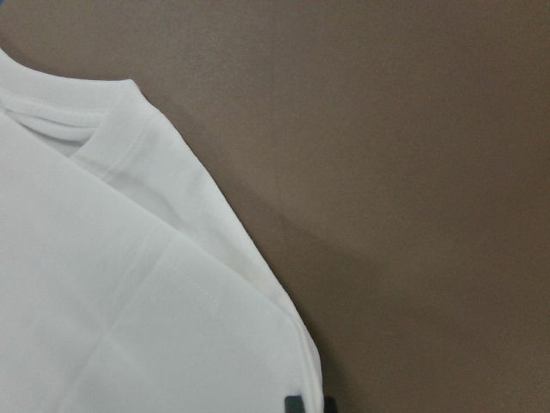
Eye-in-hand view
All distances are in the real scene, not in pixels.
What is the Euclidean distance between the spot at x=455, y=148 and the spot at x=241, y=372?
14.8 cm

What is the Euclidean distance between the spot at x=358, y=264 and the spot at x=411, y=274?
2.5 cm

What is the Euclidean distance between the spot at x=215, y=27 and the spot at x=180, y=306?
15.2 cm

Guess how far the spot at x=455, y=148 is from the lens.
19.2 cm

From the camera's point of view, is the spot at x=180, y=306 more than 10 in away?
No

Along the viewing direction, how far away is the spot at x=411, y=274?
18.8 cm

